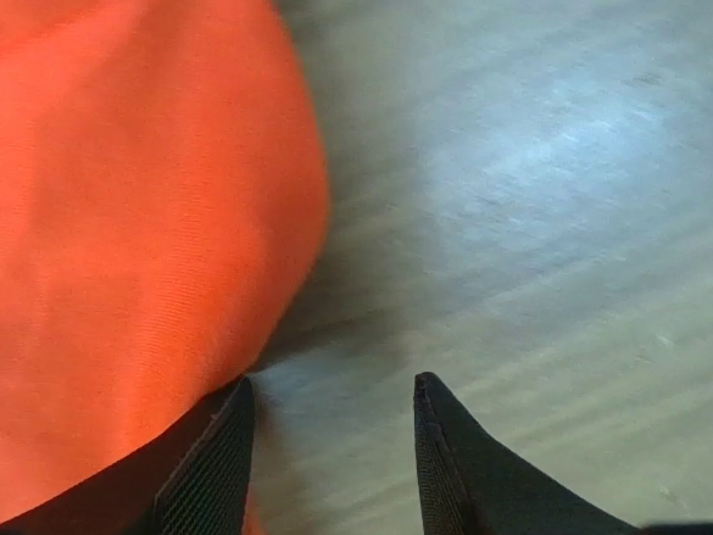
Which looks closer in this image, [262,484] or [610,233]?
[610,233]

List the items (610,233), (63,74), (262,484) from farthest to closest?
(262,484), (610,233), (63,74)

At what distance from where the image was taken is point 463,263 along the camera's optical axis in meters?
0.15

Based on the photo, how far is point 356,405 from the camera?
0.17 meters

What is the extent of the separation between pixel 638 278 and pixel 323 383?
6.7 cm

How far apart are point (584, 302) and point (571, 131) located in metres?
0.04

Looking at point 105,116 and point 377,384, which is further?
point 377,384

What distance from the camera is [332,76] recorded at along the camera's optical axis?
0.453 feet

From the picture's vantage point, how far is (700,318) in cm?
16.3

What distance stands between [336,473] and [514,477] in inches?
3.42

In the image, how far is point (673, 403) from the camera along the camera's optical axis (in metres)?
0.17

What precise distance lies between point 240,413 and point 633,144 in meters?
0.09

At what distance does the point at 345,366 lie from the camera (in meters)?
0.16

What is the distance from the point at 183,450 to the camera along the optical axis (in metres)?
0.10

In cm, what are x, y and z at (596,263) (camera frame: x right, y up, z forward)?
(4.7, 0.1, 15.6)

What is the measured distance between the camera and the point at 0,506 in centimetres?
16.9

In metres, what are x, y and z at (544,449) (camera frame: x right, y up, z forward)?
(0.041, -0.040, 0.174)

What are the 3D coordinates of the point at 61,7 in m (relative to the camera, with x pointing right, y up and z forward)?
(-0.047, 0.042, 0.129)

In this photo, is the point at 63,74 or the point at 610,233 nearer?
the point at 63,74

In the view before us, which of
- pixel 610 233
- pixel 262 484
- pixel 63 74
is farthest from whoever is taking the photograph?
pixel 262 484

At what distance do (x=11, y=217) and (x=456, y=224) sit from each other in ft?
0.27

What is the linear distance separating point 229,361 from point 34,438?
1.82 inches

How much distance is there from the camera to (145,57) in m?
0.13
